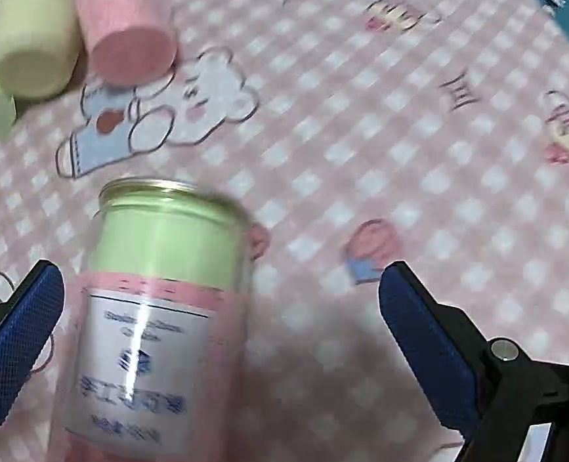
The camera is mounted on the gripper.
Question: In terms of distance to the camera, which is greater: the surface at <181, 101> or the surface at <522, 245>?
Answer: The surface at <181, 101>.

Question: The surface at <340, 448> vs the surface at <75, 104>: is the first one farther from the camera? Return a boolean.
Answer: False

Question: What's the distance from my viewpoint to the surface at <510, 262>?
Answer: 18.1cm.

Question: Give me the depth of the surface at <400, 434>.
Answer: 16.2cm.

